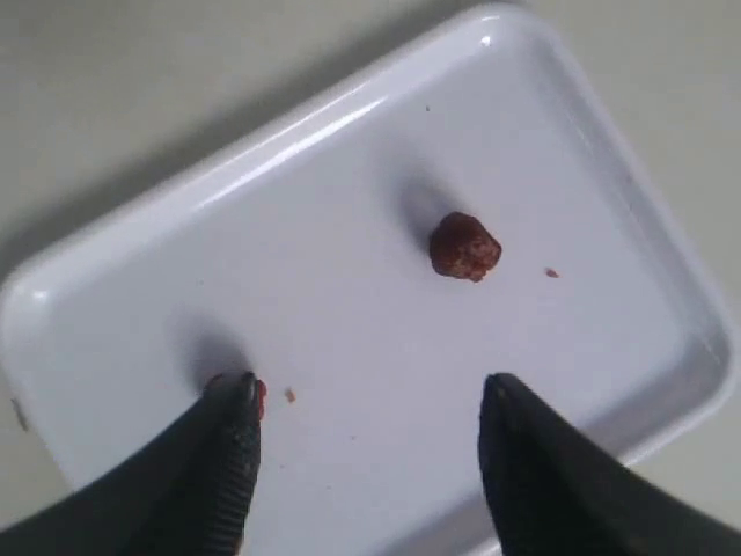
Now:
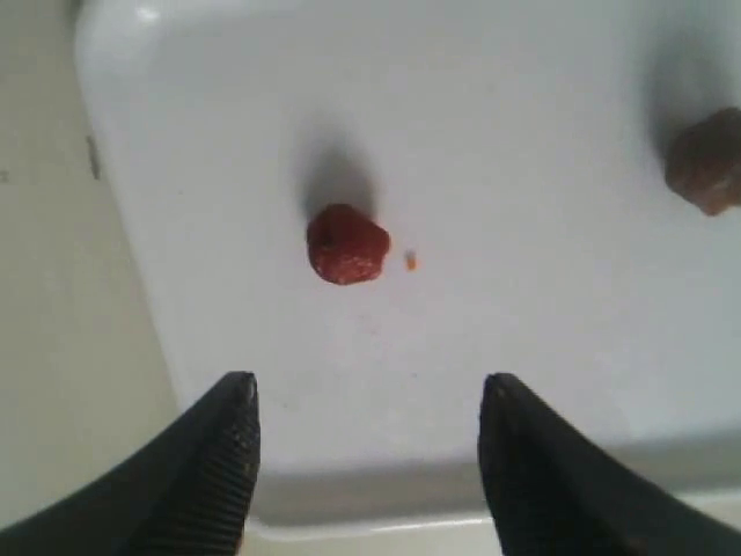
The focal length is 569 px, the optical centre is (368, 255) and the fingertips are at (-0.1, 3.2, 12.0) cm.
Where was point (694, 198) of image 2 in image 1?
[454, 275]
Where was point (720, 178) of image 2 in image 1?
[458, 257]
